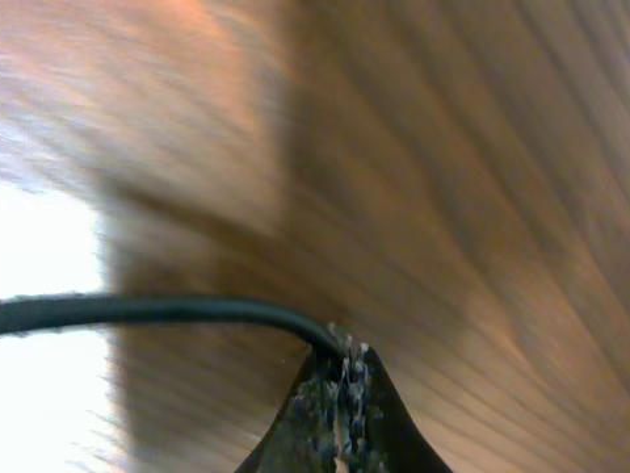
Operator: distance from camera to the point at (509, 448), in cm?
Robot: 12.6 cm
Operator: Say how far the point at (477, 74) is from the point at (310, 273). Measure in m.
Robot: 0.059 m
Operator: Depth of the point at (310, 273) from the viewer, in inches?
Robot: 3.7 in
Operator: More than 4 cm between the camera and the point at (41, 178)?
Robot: yep
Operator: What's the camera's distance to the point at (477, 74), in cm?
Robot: 9.5 cm
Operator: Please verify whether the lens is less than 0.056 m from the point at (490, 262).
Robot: nope
